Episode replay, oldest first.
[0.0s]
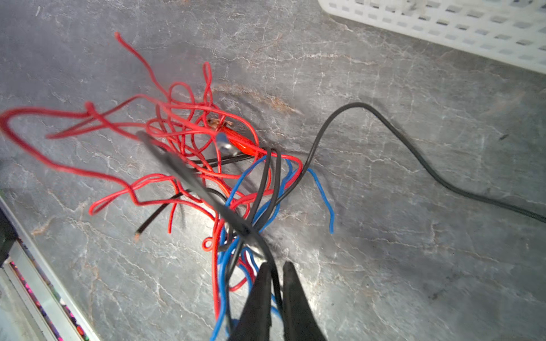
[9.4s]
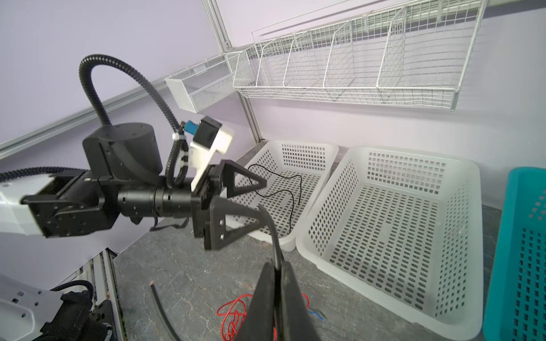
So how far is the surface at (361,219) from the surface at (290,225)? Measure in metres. 0.181
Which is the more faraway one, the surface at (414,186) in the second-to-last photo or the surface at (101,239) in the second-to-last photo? surface at (101,239) in the second-to-last photo
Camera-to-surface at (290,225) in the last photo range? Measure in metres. 0.527
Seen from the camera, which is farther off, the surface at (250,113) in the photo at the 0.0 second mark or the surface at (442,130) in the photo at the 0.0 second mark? surface at (250,113) in the photo at the 0.0 second mark
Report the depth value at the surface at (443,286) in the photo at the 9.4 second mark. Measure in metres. 0.319
